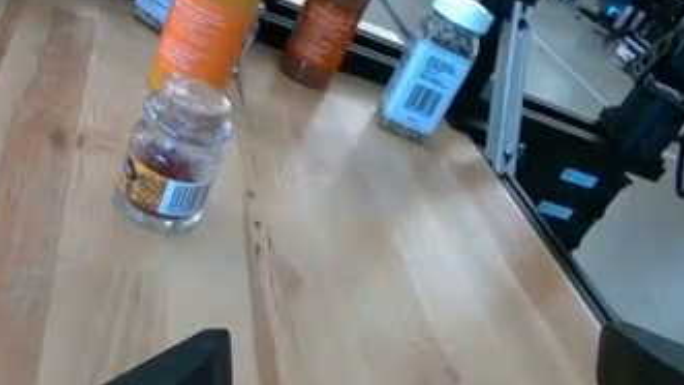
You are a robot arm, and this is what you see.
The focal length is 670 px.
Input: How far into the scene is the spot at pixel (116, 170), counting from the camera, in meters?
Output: ~0.328 m
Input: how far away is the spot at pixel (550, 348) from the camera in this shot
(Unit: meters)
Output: ~0.367 m
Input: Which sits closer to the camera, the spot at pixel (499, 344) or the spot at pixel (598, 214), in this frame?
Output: The spot at pixel (499, 344)
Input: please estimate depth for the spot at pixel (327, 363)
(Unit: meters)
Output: ~0.280 m
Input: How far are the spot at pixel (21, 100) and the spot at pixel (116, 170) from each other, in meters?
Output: ~0.065 m
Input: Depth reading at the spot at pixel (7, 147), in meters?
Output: ~0.305 m
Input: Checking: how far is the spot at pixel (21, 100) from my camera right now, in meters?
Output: ~0.341 m
